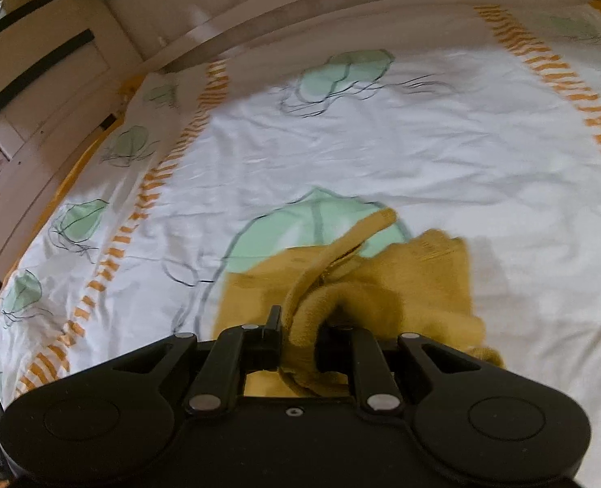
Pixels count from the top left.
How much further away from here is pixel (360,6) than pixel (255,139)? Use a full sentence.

Subtracting the depth of pixel (255,139) from that of pixel (360,6) gives 119 mm.

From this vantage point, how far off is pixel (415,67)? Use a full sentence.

The range from the camera to pixel (415,67) is 450 mm.

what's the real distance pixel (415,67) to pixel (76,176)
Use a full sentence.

The distance from pixel (415,67) to pixel (76,176) is 884 mm.

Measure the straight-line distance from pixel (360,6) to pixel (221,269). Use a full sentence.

The segment joining pixel (360,6) and pixel (221,269) has a length of 793 mm.

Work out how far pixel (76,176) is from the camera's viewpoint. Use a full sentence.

In this image, the depth of pixel (76,176) is roughly 672 mm.

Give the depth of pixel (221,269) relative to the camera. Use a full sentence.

Relative to the camera, pixel (221,269) sits at a depth of 352 mm.

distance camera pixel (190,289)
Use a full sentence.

As far as I can tell, pixel (190,289) is 353 mm from the camera.

